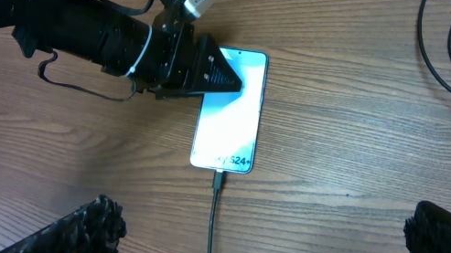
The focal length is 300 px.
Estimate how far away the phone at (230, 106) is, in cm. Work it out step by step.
Real size ≈ 15.9 cm
Edge pixels: (220, 170), (239, 49)
Size in pixels = √((239 - 220)² + (170 - 49)²) = 122 px
Distance from the camera = focal length × real size / size in pixels = 300 × 15.9 / 122 = 39.1 cm
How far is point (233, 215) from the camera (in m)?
0.354
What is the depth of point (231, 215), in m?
0.354
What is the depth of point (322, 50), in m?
0.382
